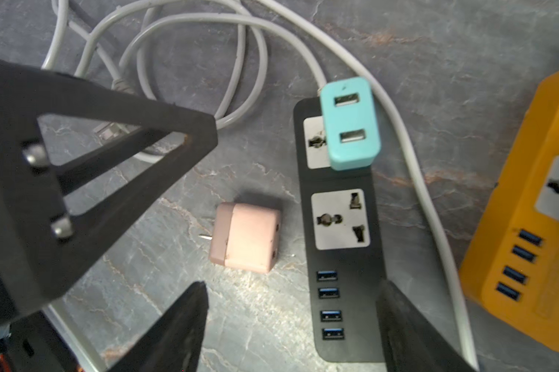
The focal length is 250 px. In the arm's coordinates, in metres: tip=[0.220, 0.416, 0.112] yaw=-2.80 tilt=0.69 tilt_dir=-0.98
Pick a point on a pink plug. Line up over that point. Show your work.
Pink plug: at (245, 241)
Spot straight below the gripper: (309, 258)
Error right in the picture ≈ -0.046 m
Error up in the picture ≈ 0.009 m
Picture right, in the arm's axes = (cos(yaw), sin(yaw)) = (cos(-2.80), sin(-2.80)) = (-0.942, -0.335)
Picture up, in the arm's axes = (-sin(yaw), cos(yaw)) = (0.335, -0.942)
Move = error right · picture right + error up · picture up = -0.046 · (-0.942, -0.335) + 0.009 · (0.335, -0.942) = (0.046, 0.007) m
Goal = tip + move = (0.220, 0.416) + (0.046, 0.007) = (0.266, 0.423) m
Length of the move = √(0.046² + 0.007²) = 0.047 m
Lined up before the move (within 0.02 m)? 0.047 ≥ 0.02, so no
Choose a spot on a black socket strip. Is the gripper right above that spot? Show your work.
Black socket strip: at (351, 297)
Spot straight below the gripper: (309, 258)
Error right in the picture ≈ 0.026 m
Error up in the picture ≈ -0.020 m
Picture right, in the arm's axes = (cos(yaw), sin(yaw)) = (cos(-2.80), sin(-2.80)) = (-0.942, -0.335)
Picture up, in the arm's axes = (-sin(yaw), cos(yaw)) = (0.335, -0.942)
Move = error right · picture right + error up · picture up = 0.026 · (-0.942, -0.335) + (-0.020) · (0.335, -0.942) = (-0.031, 0.010) m
Goal = tip + move = (0.220, 0.416) + (-0.031, 0.010) = (0.189, 0.426) m
Length of the move = √((-0.031)² + 0.010²) = 0.033 m
Lined up (within 0.02 m)? 0.033 ≥ 0.02, so no
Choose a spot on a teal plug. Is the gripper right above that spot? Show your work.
Teal plug: at (349, 128)
Spot straight below the gripper: (309, 258)
Error right in the picture ≈ 0.027 m
Error up in the picture ≈ 0.068 m
Picture right, in the arm's axes = (cos(yaw), sin(yaw)) = (cos(-2.80), sin(-2.80)) = (-0.942, -0.335)
Picture up, in the arm's axes = (-sin(yaw), cos(yaw)) = (0.335, -0.942)
Move = error right · picture right + error up · picture up = 0.027 · (-0.942, -0.335) + 0.068 · (0.335, -0.942) = (-0.003, -0.073) m
Goal = tip + move = (0.220, 0.416) + (-0.003, -0.073) = (0.217, 0.343) m
Length of the move = √((-0.003)² + (-0.073)²) = 0.073 m
Lined up (within 0.02 m)? 0.073 ≥ 0.02, so no
